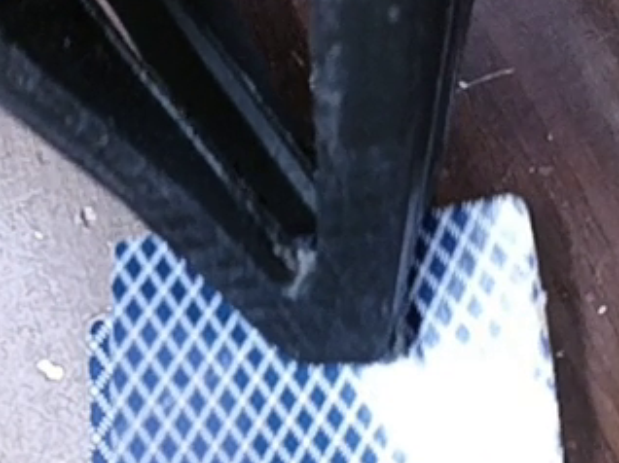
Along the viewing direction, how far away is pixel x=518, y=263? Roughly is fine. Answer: 3 in.
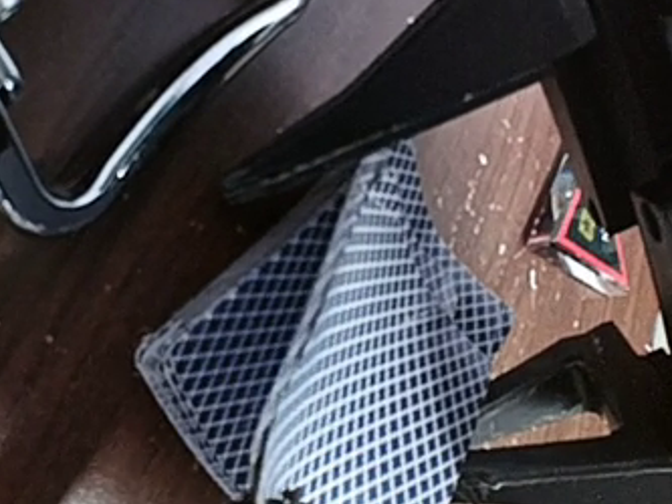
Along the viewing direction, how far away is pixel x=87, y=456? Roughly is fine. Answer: 5 in.
